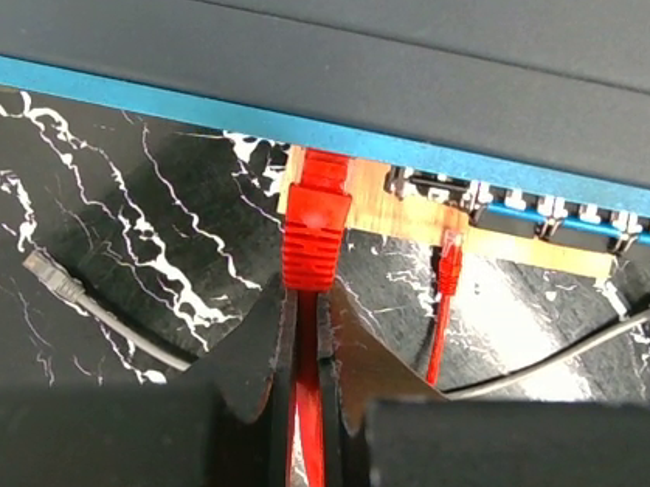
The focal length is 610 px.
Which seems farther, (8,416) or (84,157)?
(84,157)

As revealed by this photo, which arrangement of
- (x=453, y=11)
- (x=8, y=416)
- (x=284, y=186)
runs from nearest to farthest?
(x=8, y=416)
(x=453, y=11)
(x=284, y=186)

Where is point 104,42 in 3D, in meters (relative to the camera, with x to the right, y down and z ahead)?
(-0.037, -0.034, 0.100)

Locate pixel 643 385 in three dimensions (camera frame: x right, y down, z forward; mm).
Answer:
(216, 96, 417)

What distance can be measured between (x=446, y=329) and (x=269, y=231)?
13.7 centimetres

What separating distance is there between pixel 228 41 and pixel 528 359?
1.210 ft

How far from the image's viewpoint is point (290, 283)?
0.129m

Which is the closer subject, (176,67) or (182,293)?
(176,67)

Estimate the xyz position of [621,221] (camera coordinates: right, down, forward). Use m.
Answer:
(0.058, -0.004, 0.118)

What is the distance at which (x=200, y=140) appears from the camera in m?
0.408

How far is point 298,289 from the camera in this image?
0.129 metres

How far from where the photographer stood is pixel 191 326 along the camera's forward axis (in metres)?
0.417

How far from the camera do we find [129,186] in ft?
1.347

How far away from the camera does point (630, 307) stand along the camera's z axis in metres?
0.413

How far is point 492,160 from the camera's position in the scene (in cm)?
10.5

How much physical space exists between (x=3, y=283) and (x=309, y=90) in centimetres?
38.7

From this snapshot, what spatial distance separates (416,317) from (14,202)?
287 millimetres

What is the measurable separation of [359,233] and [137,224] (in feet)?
0.498

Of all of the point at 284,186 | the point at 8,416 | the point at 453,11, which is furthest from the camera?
the point at 284,186

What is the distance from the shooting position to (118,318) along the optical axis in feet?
1.366

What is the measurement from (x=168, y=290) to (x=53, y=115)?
144 mm

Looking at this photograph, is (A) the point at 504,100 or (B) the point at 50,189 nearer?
(A) the point at 504,100

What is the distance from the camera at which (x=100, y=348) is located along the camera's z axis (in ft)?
1.373
